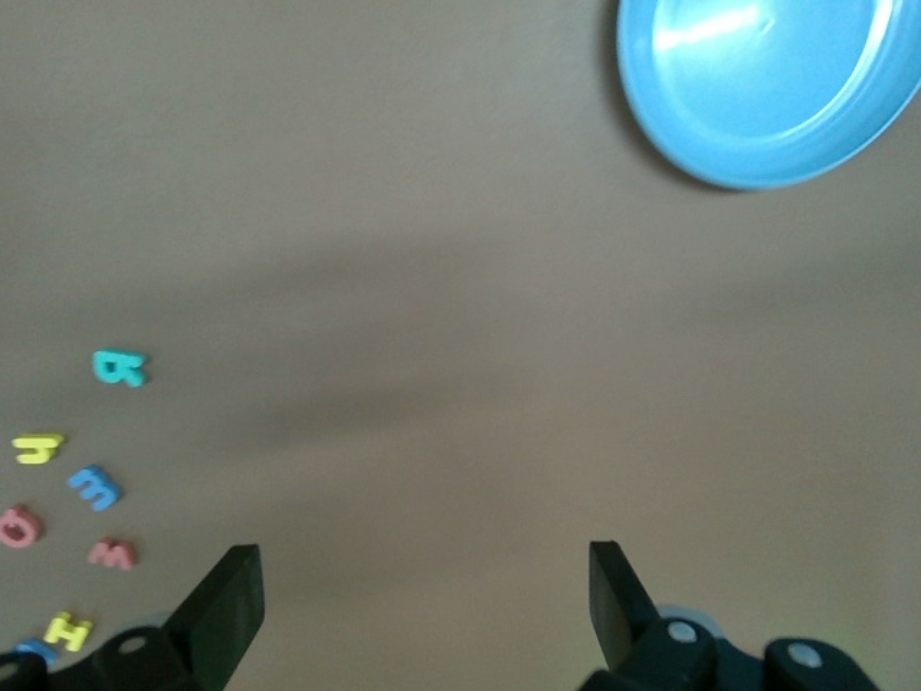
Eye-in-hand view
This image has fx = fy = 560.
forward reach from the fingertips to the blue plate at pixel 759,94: 221 millimeters.
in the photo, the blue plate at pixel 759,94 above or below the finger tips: Above.
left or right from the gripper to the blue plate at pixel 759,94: Right.
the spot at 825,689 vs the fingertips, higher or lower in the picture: Lower.
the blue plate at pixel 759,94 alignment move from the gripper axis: Right: 207 millimeters, up: 202 millimeters.
